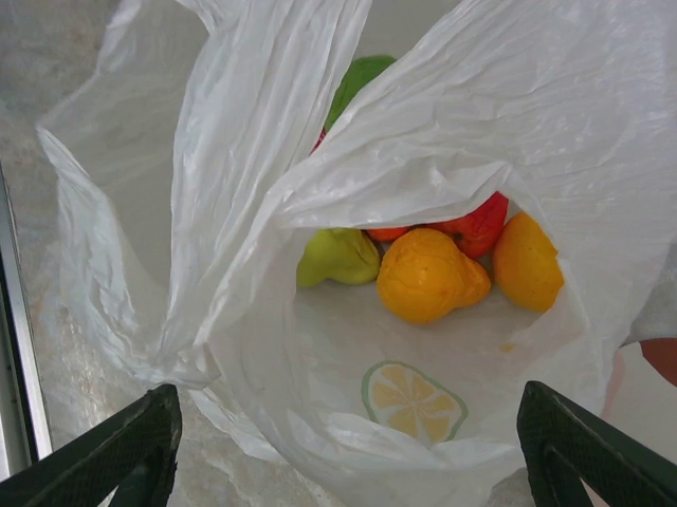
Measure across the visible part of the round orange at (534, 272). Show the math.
True size ≈ 5.5 cm
Edge pixels: (499, 238), (558, 296)
Size in pixels = √((558 - 499)² + (296 - 238)²) = 83 px
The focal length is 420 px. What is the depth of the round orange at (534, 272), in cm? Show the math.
Distance = focal length · true size / size in pixels = 420 · 5.5 / 83 = 27.8 cm
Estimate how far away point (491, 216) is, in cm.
29.5
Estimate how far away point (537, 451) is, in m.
0.09
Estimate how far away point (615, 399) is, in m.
0.31
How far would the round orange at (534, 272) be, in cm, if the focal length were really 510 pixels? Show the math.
Distance = focal length · true size / size in pixels = 510 · 5.5 / 83 = 33.8 cm
